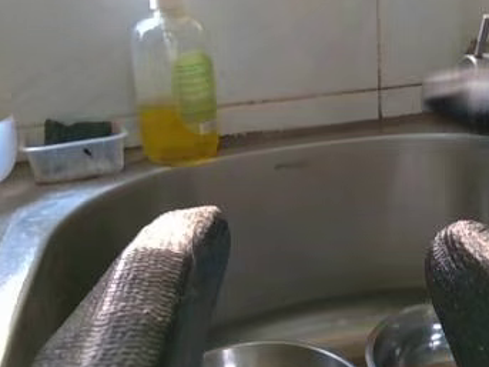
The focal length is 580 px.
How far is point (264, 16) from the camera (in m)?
0.56
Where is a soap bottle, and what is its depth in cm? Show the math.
Position in the image: (178, 79)
Edges: (131, 55), (207, 46)
Size in the image = √((207 − 131)² + (55 − 46)²) = 77 px
Actual size ≈ 6.6 cm
Distance = focal length × actual size ÷ size in the image = 580 × 6.6 ÷ 77 = 49.7 cm
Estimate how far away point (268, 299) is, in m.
0.57
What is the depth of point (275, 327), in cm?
55.9
